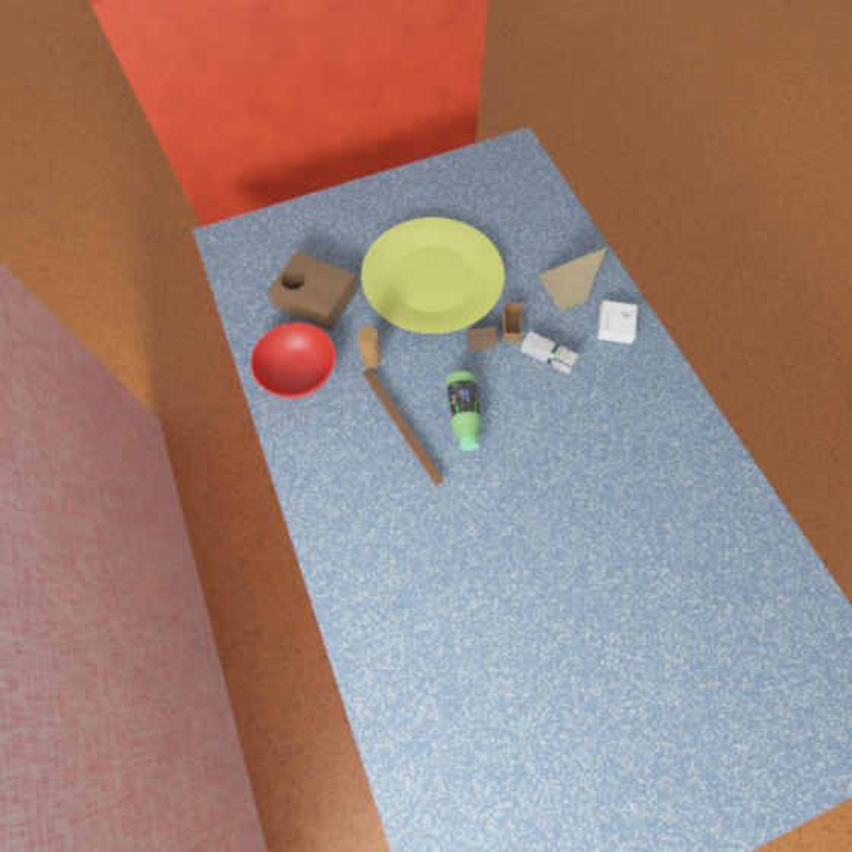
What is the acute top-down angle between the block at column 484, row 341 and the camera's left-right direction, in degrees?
7 degrees.
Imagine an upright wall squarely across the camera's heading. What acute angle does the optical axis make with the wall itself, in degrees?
24 degrees.
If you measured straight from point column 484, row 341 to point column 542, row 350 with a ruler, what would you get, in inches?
4 inches.
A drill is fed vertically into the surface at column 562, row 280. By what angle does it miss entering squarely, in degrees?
90 degrees.
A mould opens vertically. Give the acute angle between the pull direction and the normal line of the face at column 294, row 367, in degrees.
0 degrees.
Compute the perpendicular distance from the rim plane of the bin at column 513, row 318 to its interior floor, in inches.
1 inch.
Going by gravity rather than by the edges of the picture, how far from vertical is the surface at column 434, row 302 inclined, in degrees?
90 degrees.
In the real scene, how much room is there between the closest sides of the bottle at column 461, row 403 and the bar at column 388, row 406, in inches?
2 inches.
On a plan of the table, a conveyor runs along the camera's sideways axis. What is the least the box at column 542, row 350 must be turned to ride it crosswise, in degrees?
58 degrees.
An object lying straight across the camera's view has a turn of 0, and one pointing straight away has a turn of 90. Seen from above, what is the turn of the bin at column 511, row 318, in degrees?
86 degrees.
